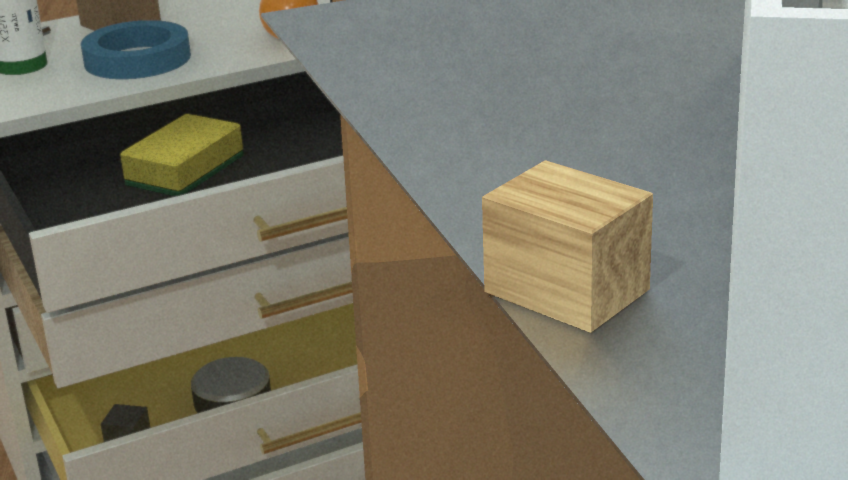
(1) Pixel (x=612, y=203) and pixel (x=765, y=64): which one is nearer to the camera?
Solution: pixel (x=765, y=64)
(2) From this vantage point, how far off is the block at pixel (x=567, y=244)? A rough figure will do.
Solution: 40 centimeters
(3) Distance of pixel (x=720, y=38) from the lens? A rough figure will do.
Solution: 62 centimeters
